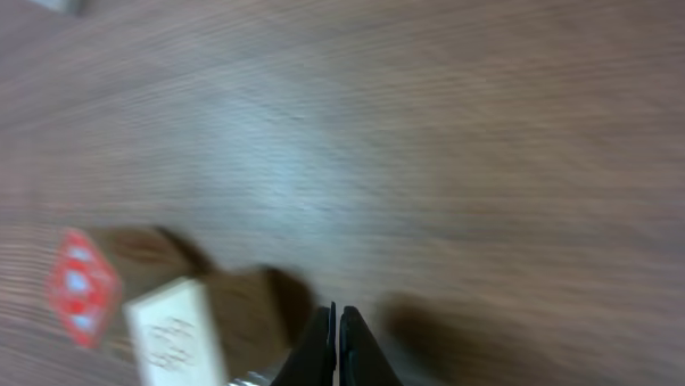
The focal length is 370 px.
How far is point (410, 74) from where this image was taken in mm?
104

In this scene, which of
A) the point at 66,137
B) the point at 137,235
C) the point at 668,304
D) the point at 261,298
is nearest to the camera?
the point at 668,304

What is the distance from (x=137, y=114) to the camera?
0.510 ft

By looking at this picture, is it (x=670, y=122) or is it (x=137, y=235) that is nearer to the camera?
(x=670, y=122)

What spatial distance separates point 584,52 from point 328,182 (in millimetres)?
73

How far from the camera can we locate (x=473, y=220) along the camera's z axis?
9.5 cm

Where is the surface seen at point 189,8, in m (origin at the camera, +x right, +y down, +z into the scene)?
(-0.061, -0.074, 0.144)

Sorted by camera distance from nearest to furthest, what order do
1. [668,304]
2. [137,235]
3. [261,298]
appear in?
[668,304], [261,298], [137,235]

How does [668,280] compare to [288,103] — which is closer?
[668,280]

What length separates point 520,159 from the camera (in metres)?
0.091

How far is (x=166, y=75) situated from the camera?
148 millimetres

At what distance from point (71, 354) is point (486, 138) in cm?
19.9

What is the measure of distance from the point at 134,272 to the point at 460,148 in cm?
10.6

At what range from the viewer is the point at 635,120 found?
8.1cm

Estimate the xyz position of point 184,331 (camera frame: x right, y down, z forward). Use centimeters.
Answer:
(-4.1, 3.6, 9.5)

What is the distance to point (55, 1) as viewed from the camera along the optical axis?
0.577 ft

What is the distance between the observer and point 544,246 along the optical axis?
0.287ft

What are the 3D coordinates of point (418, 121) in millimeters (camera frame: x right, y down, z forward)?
(21, -20, 102)

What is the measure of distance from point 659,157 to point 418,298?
6.3 centimetres

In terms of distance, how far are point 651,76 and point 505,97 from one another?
1.14 inches

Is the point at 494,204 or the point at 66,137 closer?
the point at 494,204

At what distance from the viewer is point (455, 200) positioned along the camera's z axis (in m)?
0.097

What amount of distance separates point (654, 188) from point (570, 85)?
2.9cm
